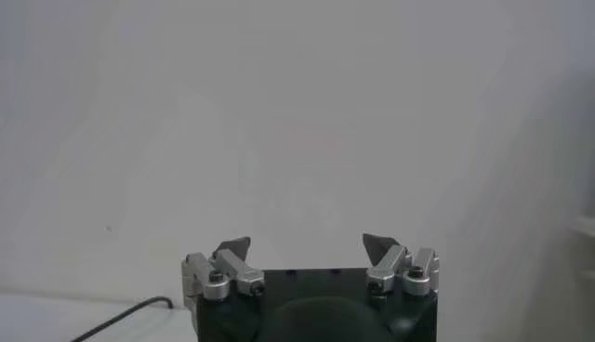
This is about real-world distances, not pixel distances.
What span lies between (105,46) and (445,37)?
516 mm

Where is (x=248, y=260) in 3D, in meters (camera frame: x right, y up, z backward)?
(-0.086, -0.142, -0.515)

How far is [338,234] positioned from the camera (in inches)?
20.08

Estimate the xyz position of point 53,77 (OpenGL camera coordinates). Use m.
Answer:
(-0.380, 0.152, -0.467)

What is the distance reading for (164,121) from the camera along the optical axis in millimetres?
480

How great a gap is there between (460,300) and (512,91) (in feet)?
1.169

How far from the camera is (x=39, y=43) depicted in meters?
0.458

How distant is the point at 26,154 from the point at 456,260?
0.729 meters

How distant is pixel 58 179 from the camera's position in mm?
497

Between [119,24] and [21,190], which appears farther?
[21,190]

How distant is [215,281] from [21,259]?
22.95 inches

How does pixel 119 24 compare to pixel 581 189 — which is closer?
pixel 119 24

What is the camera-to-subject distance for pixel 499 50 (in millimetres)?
464

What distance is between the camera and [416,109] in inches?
18.83

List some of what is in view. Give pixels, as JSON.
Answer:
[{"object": "black cable", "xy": [121, 316]}]

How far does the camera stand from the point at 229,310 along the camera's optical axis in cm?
13.5

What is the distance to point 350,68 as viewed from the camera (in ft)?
1.534
